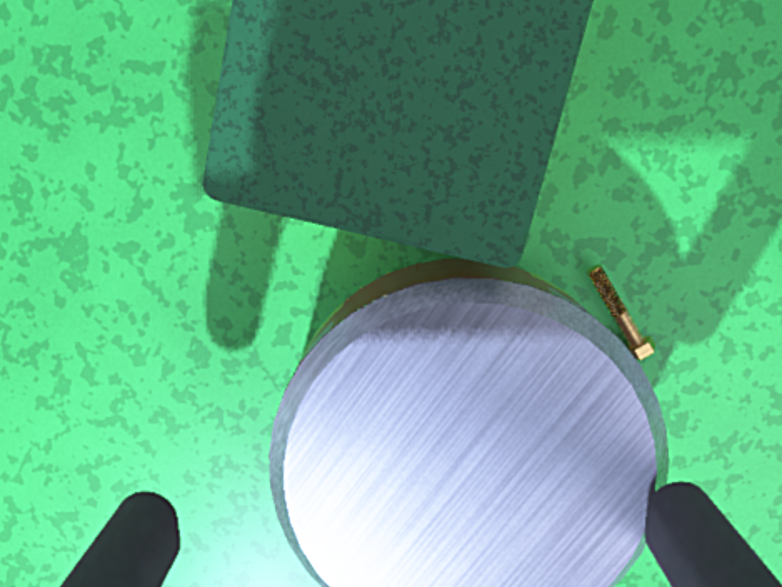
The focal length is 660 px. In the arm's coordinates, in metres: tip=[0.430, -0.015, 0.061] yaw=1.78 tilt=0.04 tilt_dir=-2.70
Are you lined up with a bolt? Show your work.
Bolt: pixel (621, 314)
Where the gripper would land: (409, 517)
Error right in the image ≈ 0.052 m
Error up in the image ≈ 0.036 m
Image right, in the arm's axes = (cos(yaw), sin(yaw)) = (cos(1.78), sin(1.78)) = (-0.208, 0.978)
Image up, in the arm's axes = (-sin(yaw), cos(yaw)) = (-0.978, -0.208)
Move = error right × image right + error up × image up = 0.052 × (-0.208, 0.978) + 0.036 × (-0.978, -0.208) = (-0.046, 0.043) m
Target = tip + move = (0.430, -0.015) + (-0.046, 0.043) = (0.384, 0.028) m
Length of the move = √((-0.046)² + 0.043²) = 0.063 m
Lined up (within 0.02 m)? 0.063 ≥ 0.02, so no
